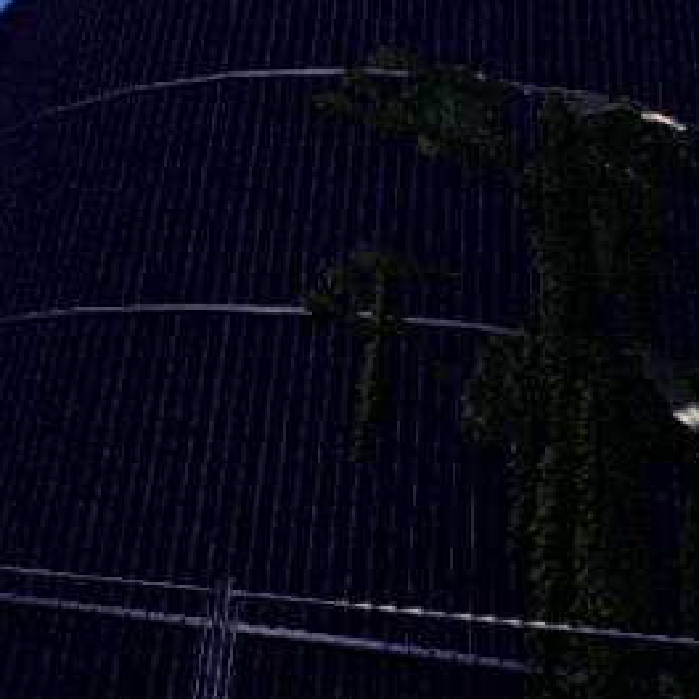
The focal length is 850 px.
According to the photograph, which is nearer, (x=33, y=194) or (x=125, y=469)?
(x=125, y=469)

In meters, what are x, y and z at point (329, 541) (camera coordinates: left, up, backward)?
(0.22, -1.74, -7.93)

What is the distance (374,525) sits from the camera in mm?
8013

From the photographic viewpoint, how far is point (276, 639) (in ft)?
25.0

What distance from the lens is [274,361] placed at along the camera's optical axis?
28.2 feet

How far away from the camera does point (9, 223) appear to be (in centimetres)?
1045

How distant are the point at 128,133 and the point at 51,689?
6275 millimetres

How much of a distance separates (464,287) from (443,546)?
2627mm

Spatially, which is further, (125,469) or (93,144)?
(93,144)

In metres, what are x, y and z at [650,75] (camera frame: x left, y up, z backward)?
(-3.57, 3.33, -10.52)

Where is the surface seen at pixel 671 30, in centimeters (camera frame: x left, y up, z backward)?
(-397, 403, -1094)

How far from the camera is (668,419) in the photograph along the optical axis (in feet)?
29.2

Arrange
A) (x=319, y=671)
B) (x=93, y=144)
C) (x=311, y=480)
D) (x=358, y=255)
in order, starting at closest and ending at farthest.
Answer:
(x=319, y=671)
(x=311, y=480)
(x=358, y=255)
(x=93, y=144)

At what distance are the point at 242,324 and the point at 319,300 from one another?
0.84 m

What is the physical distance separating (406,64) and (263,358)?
393cm

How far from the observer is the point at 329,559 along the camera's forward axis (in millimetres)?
7872

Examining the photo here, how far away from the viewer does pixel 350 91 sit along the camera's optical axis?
9.74m

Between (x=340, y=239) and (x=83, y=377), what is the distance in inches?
124

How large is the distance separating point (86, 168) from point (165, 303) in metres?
2.48

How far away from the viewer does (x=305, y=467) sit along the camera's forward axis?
8.18 m

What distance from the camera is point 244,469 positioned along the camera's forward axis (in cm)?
822

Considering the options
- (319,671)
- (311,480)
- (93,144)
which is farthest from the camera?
(93,144)

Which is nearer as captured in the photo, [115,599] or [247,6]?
[115,599]
